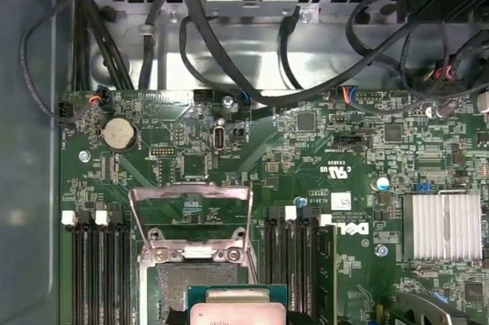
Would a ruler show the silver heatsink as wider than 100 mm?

No

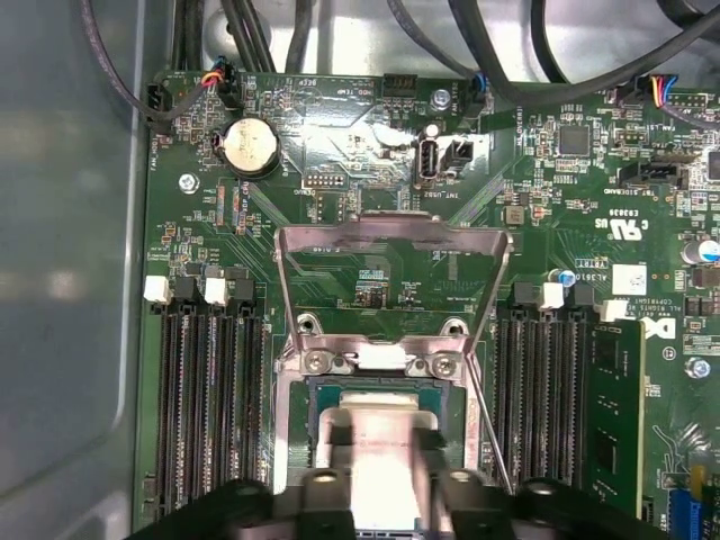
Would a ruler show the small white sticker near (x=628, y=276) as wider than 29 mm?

No

